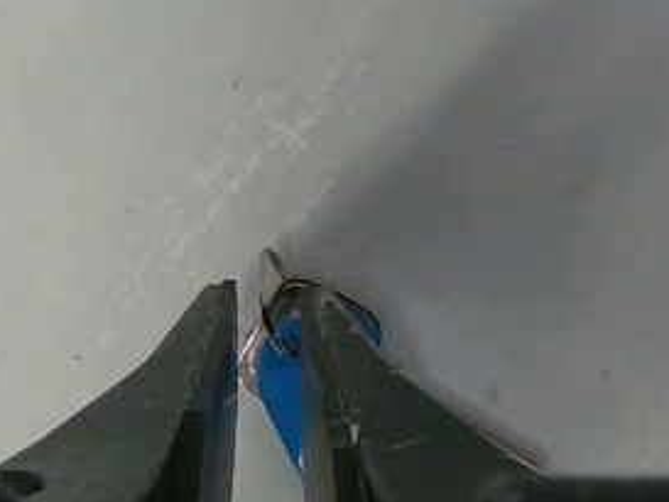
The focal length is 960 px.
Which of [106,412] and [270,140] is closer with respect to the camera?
[106,412]

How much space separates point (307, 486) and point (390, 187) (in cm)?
4.9

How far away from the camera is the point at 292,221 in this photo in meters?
0.159

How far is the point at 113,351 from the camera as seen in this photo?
168mm

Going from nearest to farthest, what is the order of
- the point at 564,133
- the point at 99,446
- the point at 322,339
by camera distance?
the point at 99,446
the point at 322,339
the point at 564,133

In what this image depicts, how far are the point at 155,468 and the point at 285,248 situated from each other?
0.271 ft

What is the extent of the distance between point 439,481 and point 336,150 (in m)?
0.086

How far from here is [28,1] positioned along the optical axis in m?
0.161

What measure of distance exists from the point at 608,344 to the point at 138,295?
0.257 ft

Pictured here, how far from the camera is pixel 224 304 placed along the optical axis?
13.8 centimetres

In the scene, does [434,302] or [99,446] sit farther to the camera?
[434,302]

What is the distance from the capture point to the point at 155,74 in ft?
0.521

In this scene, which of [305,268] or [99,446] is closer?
[99,446]

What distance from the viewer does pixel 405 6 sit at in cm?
15.1

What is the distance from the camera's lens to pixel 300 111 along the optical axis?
15.6 cm

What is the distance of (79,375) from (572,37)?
0.101 m

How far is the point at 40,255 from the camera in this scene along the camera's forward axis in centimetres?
16.8

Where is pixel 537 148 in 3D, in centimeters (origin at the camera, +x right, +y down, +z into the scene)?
(3.1, -1.6, 15.1)

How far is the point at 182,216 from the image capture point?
0.532 feet

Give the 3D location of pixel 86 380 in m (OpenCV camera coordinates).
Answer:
(-0.044, 0.023, 0.170)

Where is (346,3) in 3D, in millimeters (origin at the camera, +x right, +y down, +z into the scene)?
(2, -40, 152)

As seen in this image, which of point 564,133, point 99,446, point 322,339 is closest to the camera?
point 99,446
